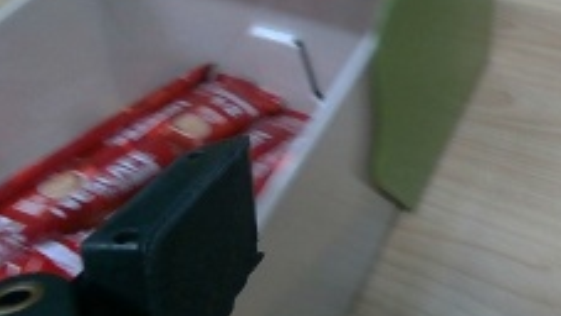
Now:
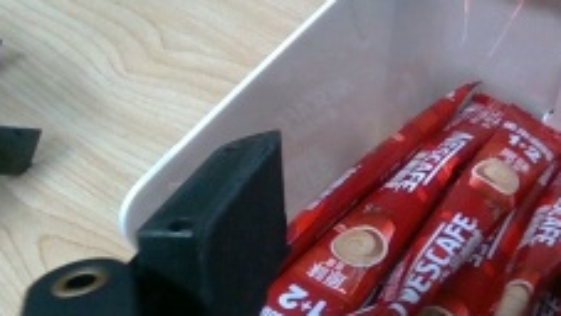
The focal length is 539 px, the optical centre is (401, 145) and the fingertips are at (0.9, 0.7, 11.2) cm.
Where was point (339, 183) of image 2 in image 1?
[64, 144]
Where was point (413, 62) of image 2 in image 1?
[141, 51]
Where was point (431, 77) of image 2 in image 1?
[165, 63]
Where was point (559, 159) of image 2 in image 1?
[268, 114]
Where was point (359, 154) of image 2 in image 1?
[91, 124]
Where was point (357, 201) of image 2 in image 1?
[75, 155]
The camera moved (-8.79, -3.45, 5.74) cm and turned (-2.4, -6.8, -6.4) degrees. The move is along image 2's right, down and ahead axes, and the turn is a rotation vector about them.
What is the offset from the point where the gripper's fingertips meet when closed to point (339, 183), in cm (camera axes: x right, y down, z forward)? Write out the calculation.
Same point in image 1: (64, 144)
Lens distortion: small
With the camera's turn undone = (64, 144) rotated by (2.4, 6.8, 6.4) degrees = (150, 90)
Parallax in x = 150 - 339 = -189 px
Pixels from centre = 150 - 401 = -251 px
Depth = (focal length * move right - pixels from centre * move ahead) / parallax = (539 * (-8.79) - (-251) * 5.74) / (-189) = (-4737.81 - (-1440.74)) / (-189) = -3297.07 / (-189) = 17.4 cm
Right of the camera = (x - centre x) * depth / focal length = (339 - 401) * 17.4 / 539 = -2.0 cm
Down from the camera = (y - centre y) * depth / focal length = (183 - 145) * 17.4 / 539 = 1.2 cm
Offset = (right, down, depth) - fingertips = (-2.0, 1.2, 17.4) - (0.9, 0.7, 11.2) = (-2.9, 0.5, 6.2) cm
Would the fingertips close on that exact spot? no
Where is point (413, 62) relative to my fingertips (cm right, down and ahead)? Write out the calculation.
Same point in image 1: (141, 51)
Lens distortion: small
With the camera's turn undone = (141, 51) rotated by (2.4, 6.8, 6.4) degrees = (226, 9)
Parallax in x = 226 - 413 = -187 px
Pixels from centre = 226 - 401 = -175 px
Depth = (focal length * move right - pixels from centre * move ahead) / parallax = (539 * (-8.79) - (-175) * 5.74) / (-187) = (-4737.81 - (-1004.5)) / (-187) = -3733.31 / (-187) = 20.0 cm
Right of the camera = (x - centre x) * depth / focal length = (413 - 401) * 20.0 / 539 = 0.4 cm
Down from the camera = (y - centre y) * depth / focal length = (62 - 145) * 20.0 / 539 = -3.1 cm
Offset = (right, down, depth) - fingertips = (0.4, -3.1, 20.0) - (0.9, 0.7, 11.2) = (-0.5, -3.8, 8.8) cm
Would the fingertips close on that exact spot? no
